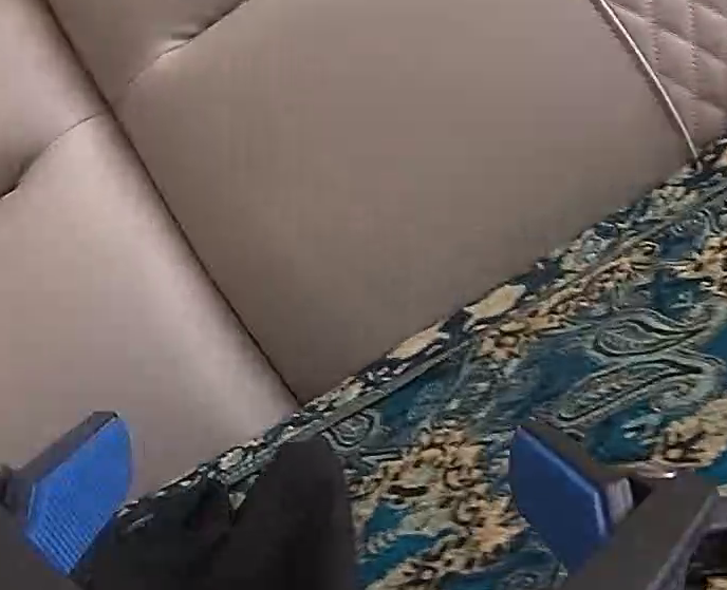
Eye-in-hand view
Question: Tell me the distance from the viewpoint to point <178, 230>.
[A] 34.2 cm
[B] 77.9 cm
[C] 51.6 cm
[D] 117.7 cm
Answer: C

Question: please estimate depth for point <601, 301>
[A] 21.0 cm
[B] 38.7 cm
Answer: B

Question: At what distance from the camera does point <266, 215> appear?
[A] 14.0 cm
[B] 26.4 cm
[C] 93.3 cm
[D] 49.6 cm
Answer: D

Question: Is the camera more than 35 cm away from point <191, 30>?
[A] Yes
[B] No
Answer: A

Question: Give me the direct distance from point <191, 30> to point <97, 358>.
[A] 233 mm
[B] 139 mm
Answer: A

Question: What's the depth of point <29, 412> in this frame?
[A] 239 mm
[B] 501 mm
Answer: B

